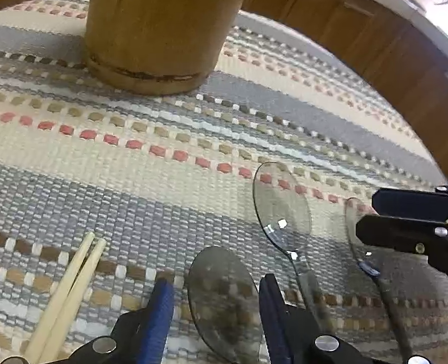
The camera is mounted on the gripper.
How far off is the spot at (x=304, y=268) from whoever took this picture? Use a full sentence. The estimated depth of the spot at (x=304, y=268) from the camera is 6.3 inches.
Find the distance between the spoon located at (x=225, y=309) and the camera. Use a full sentence. Seen from the camera, the spoon located at (x=225, y=309) lies at a depth of 5.2 inches.
depth of the striped cloth located at (x=15, y=157)
Use a full sentence. Relative to the camera, the striped cloth located at (x=15, y=157) sits at a depth of 5.3 inches.
How far apart, point to point, are the striped cloth located at (x=15, y=157) and the spoon located at (x=225, y=309)? Use a full sentence. The segment joining the striped cloth located at (x=15, y=157) and the spoon located at (x=225, y=309) has a length of 5.1 inches.
What's the range from the camera to the spot at (x=118, y=42)? Use a full sentence. From the viewpoint of this photo, the spot at (x=118, y=42) is 6.2 inches away.
